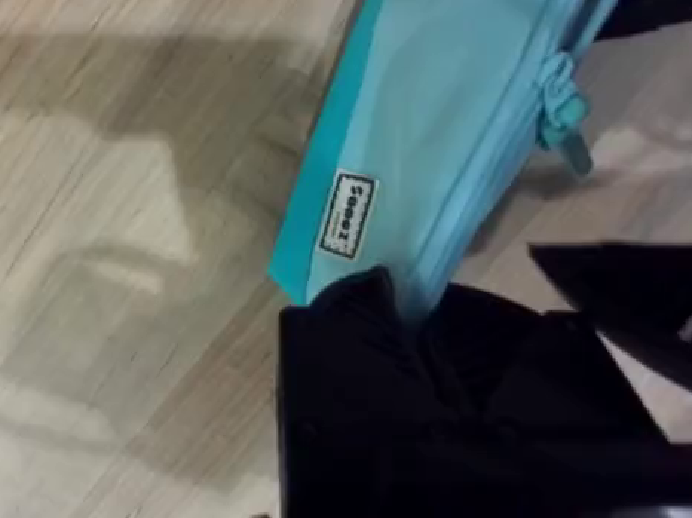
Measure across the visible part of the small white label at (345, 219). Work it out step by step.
Physical size ≈ 3.4 cm
Opposite edges: (336, 254), (358, 174)
Apparent size = √((358 - 336)² + (254 - 174)²) = 83 px
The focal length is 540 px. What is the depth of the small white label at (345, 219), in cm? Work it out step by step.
Depth = focal length · physical size / apparent size = 540 · 3.4 / 83 = 22.1 cm
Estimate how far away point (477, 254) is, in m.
0.278
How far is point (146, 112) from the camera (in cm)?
23.0
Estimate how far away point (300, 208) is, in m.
0.237
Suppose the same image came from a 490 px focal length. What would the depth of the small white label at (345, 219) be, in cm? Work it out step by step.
Depth = focal length · physical size / apparent size = 490 · 3.4 / 83 = 20.1 cm
